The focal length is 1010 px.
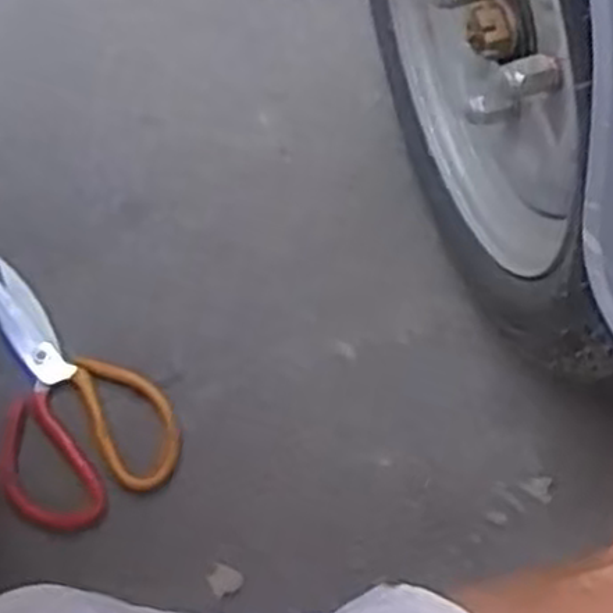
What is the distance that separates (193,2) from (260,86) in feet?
0.376

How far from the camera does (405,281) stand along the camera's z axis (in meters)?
0.752

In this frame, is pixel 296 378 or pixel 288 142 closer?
pixel 296 378

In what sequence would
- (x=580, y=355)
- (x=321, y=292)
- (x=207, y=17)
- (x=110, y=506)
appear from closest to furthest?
(x=580, y=355) < (x=110, y=506) < (x=321, y=292) < (x=207, y=17)

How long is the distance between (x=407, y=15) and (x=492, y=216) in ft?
0.503

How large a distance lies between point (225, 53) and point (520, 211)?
0.331 meters

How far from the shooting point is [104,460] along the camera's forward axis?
69.6 cm

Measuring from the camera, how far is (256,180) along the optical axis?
0.799 m

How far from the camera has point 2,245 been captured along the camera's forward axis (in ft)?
2.558

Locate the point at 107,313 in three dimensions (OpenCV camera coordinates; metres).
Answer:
(-0.146, 0.005, 0.748)

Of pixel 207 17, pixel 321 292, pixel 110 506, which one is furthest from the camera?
pixel 207 17

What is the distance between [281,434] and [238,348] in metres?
0.075

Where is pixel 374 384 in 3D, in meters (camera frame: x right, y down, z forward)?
(0.049, 0.056, 0.719)

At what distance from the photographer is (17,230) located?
0.783m

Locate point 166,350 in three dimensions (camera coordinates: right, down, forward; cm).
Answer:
(-10.2, 3.2, 73.4)

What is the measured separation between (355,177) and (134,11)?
0.854 ft

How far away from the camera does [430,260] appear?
75.6 cm

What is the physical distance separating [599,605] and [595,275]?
13.7cm

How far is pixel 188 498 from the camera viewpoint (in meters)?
0.682

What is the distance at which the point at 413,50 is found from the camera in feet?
2.314

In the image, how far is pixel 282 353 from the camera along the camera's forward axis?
2.411 ft

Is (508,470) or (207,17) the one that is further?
(207,17)
